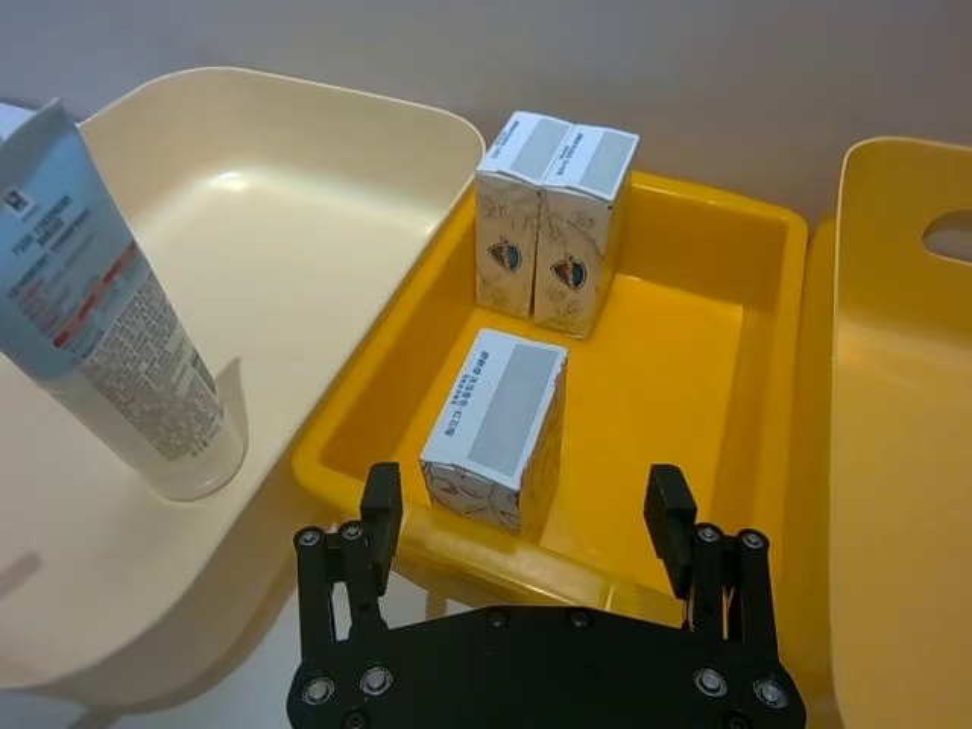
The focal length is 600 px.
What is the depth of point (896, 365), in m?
0.340
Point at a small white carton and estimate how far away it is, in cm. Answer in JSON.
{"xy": [491, 456], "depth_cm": 19.2}
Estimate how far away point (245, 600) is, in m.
0.237
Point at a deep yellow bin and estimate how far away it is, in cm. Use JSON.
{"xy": [679, 378], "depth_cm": 33.9}
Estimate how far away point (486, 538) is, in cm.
21.0
